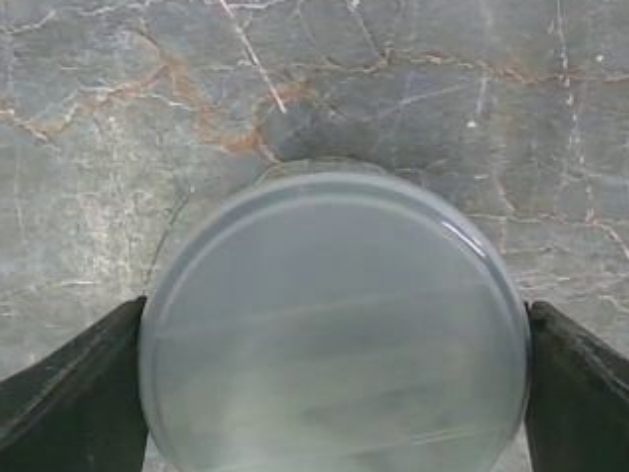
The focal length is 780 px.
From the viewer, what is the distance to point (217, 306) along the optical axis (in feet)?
0.423

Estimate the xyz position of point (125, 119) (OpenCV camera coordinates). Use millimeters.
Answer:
(-47, -29, 196)

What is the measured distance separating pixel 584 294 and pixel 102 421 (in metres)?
0.133

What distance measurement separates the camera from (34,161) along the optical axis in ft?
0.651

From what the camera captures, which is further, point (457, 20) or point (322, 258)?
point (457, 20)

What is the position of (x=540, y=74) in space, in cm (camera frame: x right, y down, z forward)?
(5.6, -4.0, 19.0)

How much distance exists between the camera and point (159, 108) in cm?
19.5

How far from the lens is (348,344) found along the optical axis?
0.130 m

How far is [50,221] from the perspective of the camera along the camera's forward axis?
0.201 m

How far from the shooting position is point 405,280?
5.02 inches

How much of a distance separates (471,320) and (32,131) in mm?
125

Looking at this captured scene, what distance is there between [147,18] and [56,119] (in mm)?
34

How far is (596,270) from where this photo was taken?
0.198m

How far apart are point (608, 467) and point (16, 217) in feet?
0.516

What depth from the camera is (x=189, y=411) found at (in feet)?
0.437

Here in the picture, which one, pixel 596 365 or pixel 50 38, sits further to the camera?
pixel 50 38

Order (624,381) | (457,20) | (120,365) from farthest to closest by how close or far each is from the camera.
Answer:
(457,20) → (120,365) → (624,381)

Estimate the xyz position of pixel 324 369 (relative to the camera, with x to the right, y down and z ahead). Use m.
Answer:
(0.002, 0.023, 0.131)

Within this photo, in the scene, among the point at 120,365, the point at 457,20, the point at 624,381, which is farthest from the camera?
the point at 457,20

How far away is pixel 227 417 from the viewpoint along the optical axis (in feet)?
0.437

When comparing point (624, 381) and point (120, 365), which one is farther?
point (120, 365)
